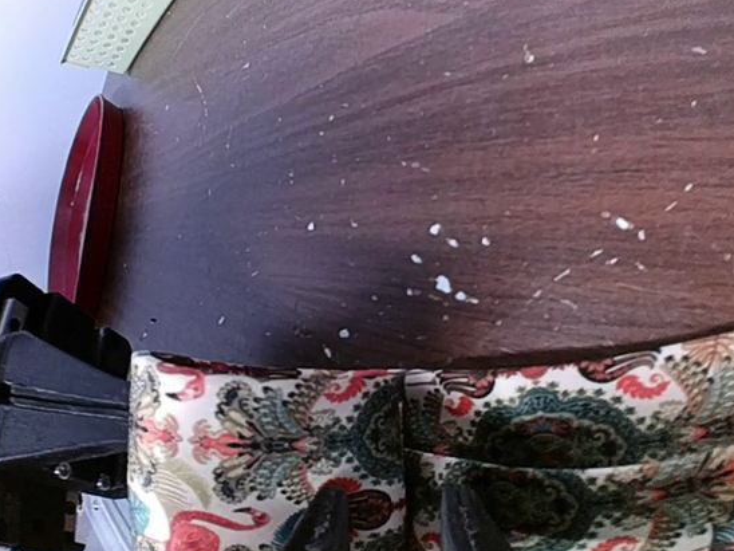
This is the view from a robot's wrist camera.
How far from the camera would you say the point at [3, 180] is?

The camera is 20.1 inches from the point at [3, 180].

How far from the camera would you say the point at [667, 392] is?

The camera is 2.8 inches from the point at [667, 392].

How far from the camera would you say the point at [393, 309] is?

The camera is 5.2 inches from the point at [393, 309].

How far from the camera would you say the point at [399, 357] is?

The camera is 5.0 inches from the point at [399, 357].

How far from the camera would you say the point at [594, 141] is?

The camera is 3.7 inches from the point at [594, 141].

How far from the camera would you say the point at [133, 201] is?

The camera is 12.9 inches from the point at [133, 201].

